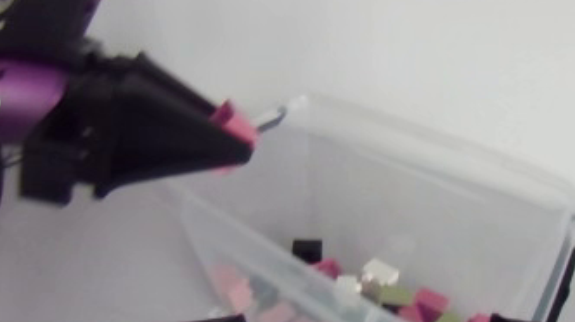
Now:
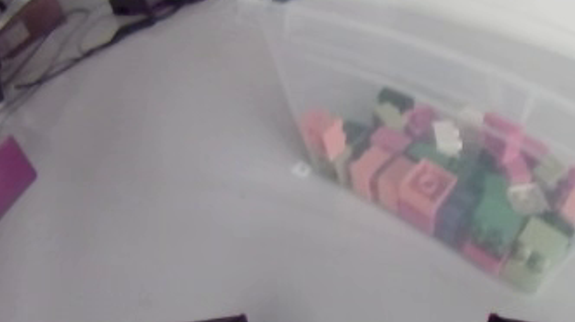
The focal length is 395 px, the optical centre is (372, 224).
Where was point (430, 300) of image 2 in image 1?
out of view
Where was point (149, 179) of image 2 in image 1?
[85, 302]
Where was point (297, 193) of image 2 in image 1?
out of view
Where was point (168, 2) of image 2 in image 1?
hidden
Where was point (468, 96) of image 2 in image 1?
[320, 306]
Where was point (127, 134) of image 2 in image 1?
[69, 249]
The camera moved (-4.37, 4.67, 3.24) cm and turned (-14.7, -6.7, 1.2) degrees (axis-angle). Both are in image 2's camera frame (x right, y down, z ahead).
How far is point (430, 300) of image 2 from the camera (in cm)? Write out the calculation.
Same point in image 1: out of view, so can't triangulate
Depth by eye ≈ 28.5 cm
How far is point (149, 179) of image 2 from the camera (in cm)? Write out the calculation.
Same point in image 1: (85, 302)
Lens distortion: too large to triangulate
Depth by eye ≈ 38.2 cm
